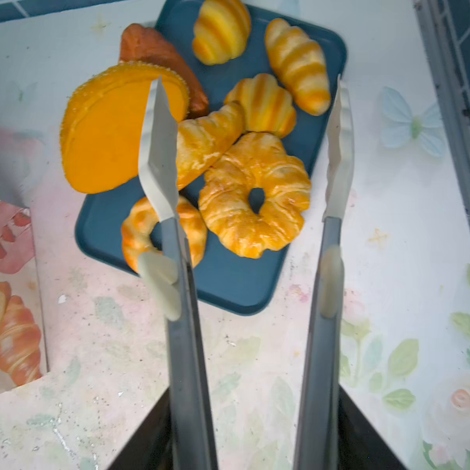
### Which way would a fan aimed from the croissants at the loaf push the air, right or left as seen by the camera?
left

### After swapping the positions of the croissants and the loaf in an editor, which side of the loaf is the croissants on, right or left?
left

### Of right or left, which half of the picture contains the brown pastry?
left

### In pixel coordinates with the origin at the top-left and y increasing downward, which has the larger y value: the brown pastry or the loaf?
the loaf

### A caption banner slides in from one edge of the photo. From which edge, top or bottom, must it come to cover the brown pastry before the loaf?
top

